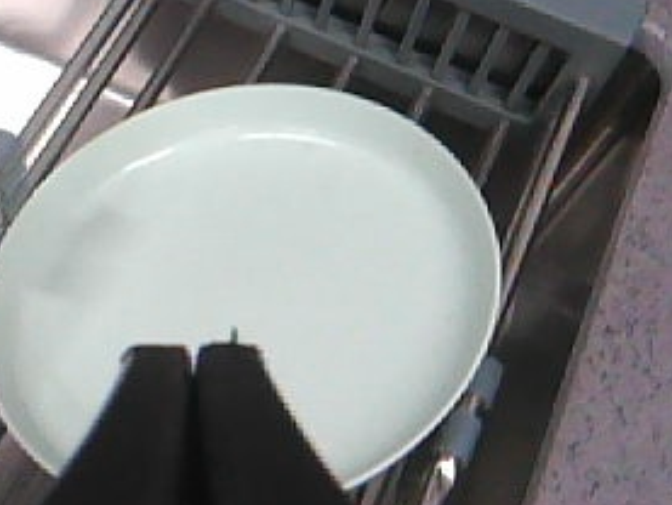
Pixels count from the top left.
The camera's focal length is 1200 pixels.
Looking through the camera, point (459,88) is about 0.524 m away.
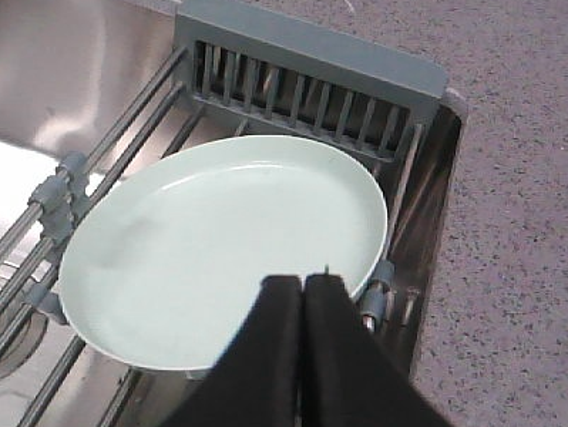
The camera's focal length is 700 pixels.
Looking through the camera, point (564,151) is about 0.444 m away.
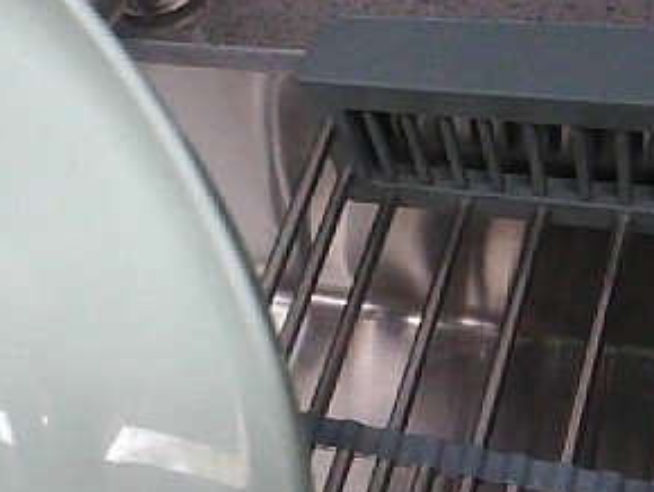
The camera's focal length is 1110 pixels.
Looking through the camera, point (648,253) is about 0.456 m away.
